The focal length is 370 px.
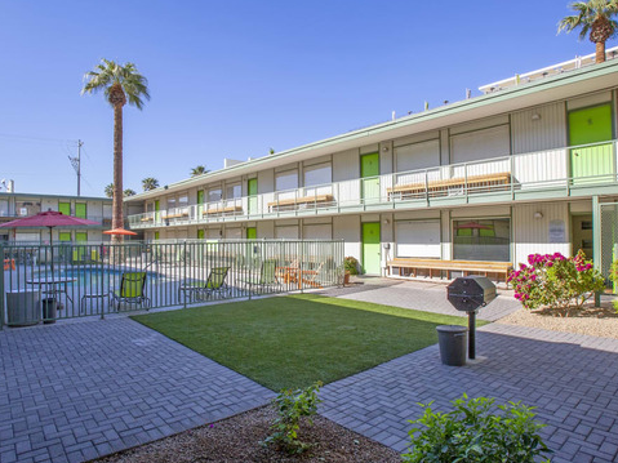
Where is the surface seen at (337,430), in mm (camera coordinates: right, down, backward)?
(268, 1935, -3665)

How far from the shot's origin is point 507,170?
44.6ft

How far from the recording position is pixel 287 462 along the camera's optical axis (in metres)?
3.05

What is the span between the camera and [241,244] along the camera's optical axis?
1196cm

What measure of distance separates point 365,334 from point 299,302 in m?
4.13

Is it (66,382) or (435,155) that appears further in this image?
(435,155)

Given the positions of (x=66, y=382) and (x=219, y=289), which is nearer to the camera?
(x=66, y=382)

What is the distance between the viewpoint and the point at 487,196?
43.0ft

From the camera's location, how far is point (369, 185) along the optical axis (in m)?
17.7

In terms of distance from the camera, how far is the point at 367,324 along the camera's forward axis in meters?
8.30

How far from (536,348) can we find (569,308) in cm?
389

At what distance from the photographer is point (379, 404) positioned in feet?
14.0

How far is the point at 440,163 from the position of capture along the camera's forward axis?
51.1 feet

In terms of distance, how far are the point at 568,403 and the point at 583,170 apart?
10.2 metres

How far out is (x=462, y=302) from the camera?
5.86m

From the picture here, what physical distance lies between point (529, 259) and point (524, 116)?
657 centimetres

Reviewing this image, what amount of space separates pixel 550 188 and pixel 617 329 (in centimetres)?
536

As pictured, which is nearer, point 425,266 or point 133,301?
point 133,301

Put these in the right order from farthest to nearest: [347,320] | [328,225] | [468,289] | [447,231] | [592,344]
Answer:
[328,225] → [447,231] → [347,320] → [592,344] → [468,289]

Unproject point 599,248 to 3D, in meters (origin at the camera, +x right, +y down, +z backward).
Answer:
(8.08, 0.47, -10.87)

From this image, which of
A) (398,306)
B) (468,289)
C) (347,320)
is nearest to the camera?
(468,289)

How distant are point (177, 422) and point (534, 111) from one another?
14466 millimetres

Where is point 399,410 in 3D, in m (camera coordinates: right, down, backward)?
(0.97, 1.95, -4.12)
